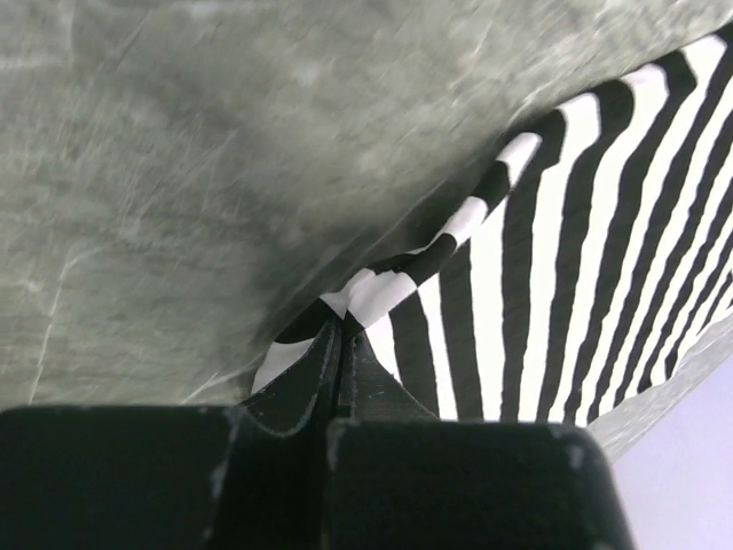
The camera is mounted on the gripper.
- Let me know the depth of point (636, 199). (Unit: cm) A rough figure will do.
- Looks like 25 centimetres.
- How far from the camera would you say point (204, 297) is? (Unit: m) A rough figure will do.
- I'd estimate 0.15 metres.
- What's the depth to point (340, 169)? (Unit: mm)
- Point (340, 169) sits about 150 millimetres away.
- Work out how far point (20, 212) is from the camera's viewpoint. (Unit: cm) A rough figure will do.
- I'd say 11 centimetres.
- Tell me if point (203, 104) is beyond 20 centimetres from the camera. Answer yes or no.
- No
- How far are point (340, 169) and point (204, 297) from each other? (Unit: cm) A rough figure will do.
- Estimated: 6 centimetres.
